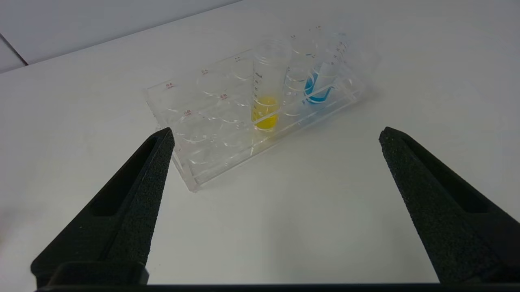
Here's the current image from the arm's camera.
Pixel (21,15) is six centimetres above the work surface.
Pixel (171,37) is zero centimetres above the work surface.
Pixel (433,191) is nineteen centimetres above the work surface.
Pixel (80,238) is nineteen centimetres above the work surface.
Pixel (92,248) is nineteen centimetres above the work surface.
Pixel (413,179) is eighteen centimetres above the work surface.
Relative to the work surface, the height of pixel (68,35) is two centimetres.
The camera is twenty-six centimetres above the work surface.
